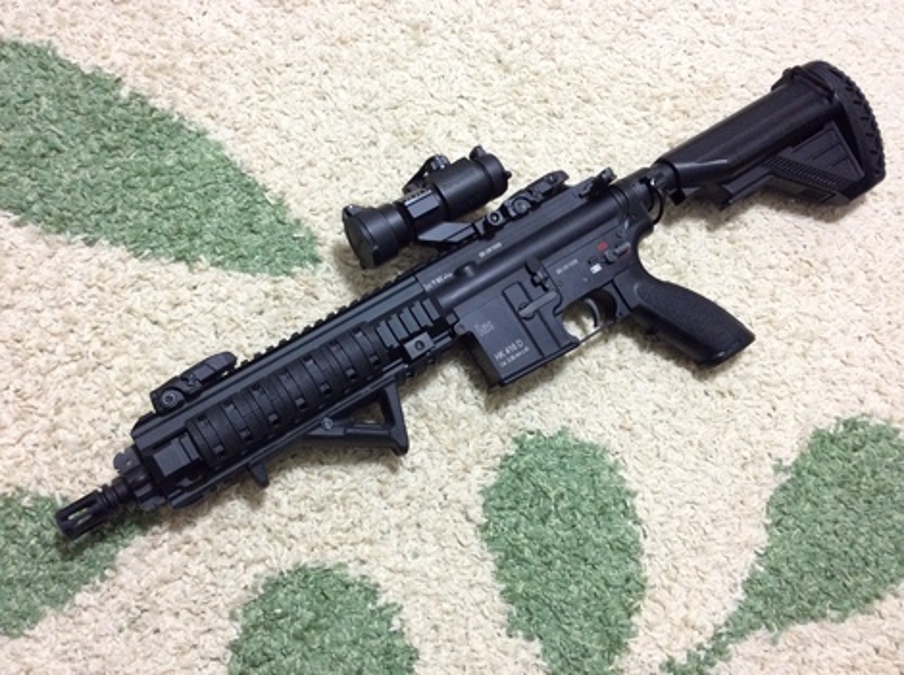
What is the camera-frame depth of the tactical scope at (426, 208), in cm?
66.4
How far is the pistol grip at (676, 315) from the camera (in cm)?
72.0
